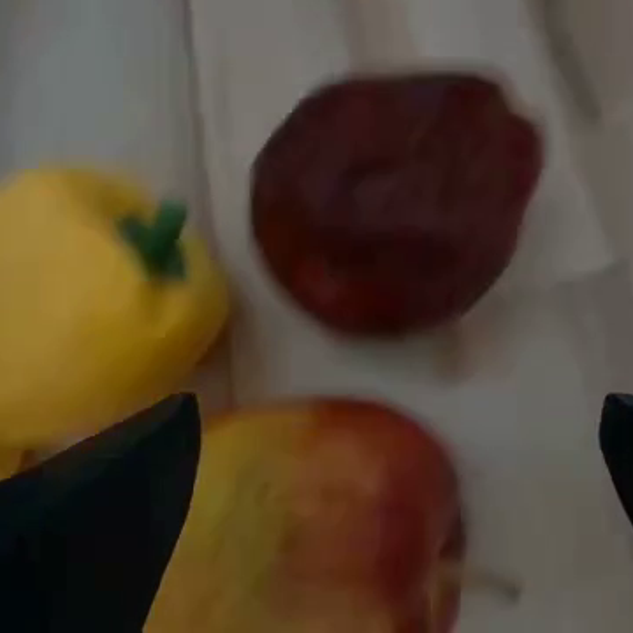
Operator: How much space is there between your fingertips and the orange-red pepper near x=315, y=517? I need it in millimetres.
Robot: 28 mm from the fingertips.
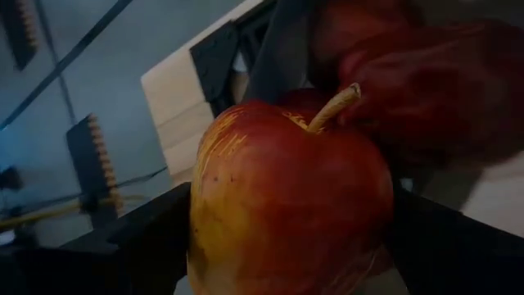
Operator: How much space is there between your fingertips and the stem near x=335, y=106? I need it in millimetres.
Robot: 44 mm from the fingertips.
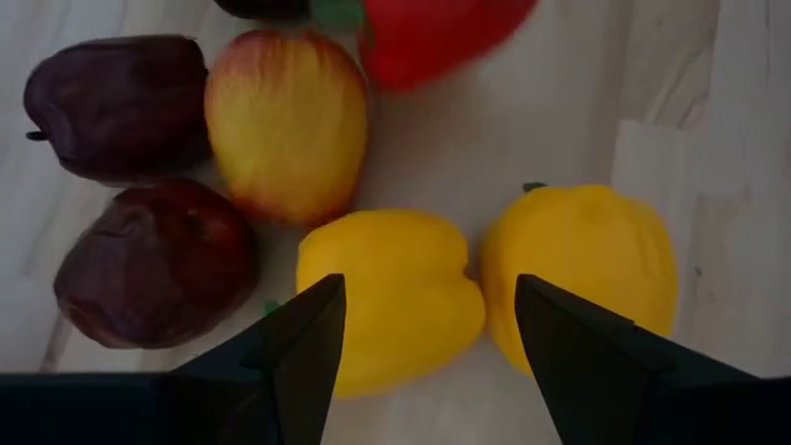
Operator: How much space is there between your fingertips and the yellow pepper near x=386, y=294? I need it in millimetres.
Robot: 43 mm from the fingertips.
